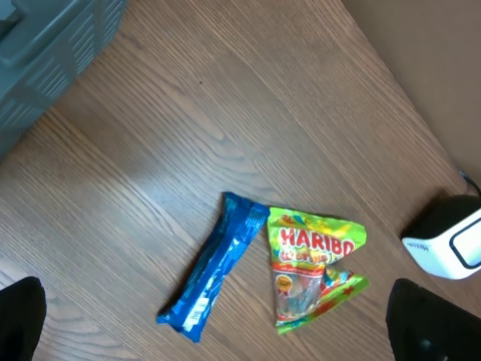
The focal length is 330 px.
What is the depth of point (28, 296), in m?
0.086
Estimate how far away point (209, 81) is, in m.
0.413
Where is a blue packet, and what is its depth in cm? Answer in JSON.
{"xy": [245, 216], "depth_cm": 39.0}
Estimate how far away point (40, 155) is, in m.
0.368
